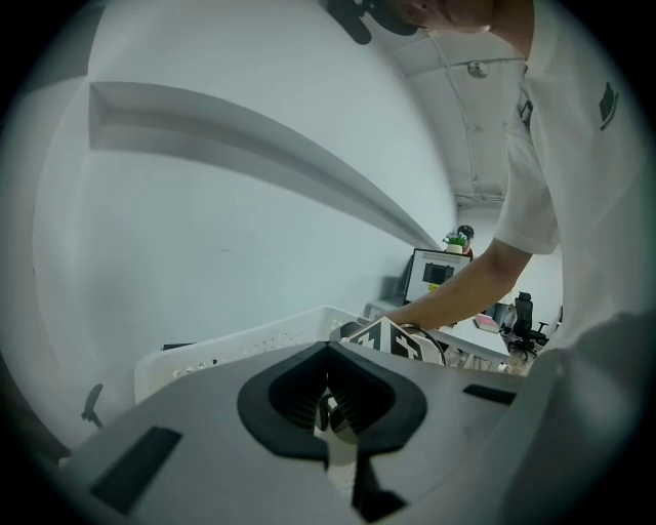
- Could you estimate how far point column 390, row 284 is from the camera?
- 56.5 inches
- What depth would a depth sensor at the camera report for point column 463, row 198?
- 114.8 inches
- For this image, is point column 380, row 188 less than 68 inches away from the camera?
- Yes
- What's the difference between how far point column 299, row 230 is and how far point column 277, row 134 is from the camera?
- 9.9 inches
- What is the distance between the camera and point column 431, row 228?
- 63.0 inches
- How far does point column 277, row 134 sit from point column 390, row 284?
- 56.3 inches
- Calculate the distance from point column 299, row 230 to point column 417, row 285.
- 37.0 inches
